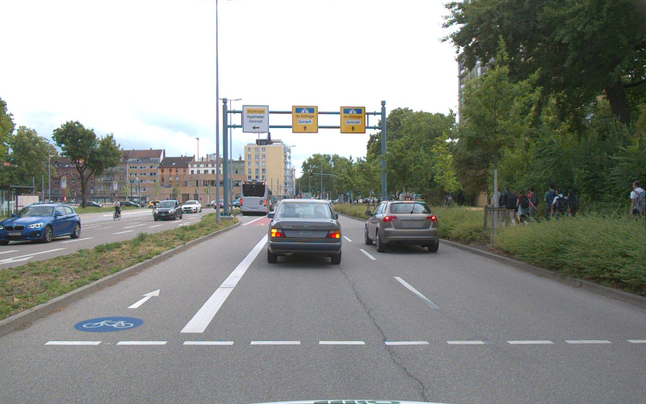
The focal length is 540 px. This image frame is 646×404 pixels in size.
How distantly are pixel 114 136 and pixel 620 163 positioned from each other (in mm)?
66386

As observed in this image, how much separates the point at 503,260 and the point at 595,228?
3414mm

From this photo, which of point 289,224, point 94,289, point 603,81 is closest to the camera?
point 94,289

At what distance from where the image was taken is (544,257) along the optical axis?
10.8m

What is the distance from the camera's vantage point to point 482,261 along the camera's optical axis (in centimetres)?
1328

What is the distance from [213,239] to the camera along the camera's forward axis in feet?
62.2

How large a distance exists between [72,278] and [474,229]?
12.1 m

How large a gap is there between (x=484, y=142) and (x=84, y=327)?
12815mm

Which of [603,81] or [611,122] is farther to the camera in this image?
[603,81]

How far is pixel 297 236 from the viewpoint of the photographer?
11156 millimetres

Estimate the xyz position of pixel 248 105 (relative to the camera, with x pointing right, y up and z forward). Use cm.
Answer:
(-526, 586, 3597)

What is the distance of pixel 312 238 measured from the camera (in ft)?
36.7

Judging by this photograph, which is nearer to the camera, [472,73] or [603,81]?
[472,73]

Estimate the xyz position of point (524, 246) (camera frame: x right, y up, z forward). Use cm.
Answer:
(426, -99, 1183)

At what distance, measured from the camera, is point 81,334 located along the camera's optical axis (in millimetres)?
5859

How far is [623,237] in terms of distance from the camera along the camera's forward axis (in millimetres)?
9139

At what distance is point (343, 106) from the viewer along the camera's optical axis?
36968 mm

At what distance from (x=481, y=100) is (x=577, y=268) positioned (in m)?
7.79

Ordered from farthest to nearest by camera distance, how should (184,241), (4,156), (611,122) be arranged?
1. (4,156)
2. (611,122)
3. (184,241)

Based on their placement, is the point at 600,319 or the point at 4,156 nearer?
the point at 600,319

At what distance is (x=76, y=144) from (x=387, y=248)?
6454 centimetres

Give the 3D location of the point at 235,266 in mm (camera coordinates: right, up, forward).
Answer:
(-1990, -1390, 11620)

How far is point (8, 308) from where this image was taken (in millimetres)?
6658
